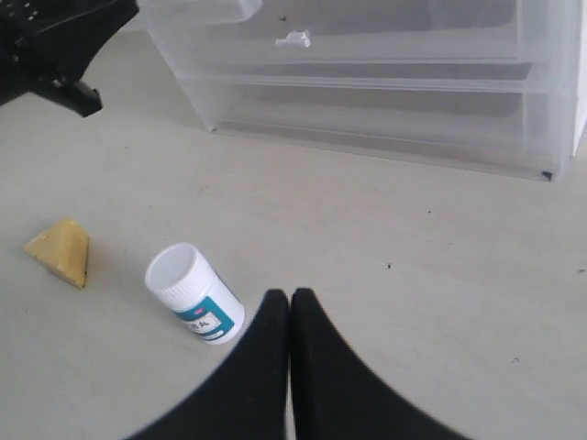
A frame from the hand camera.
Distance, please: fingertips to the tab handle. I'd put it at 10.8 inches.
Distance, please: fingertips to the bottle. I'd put it at 6.0 inches.
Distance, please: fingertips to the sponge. I'd put it at 13.9 inches.
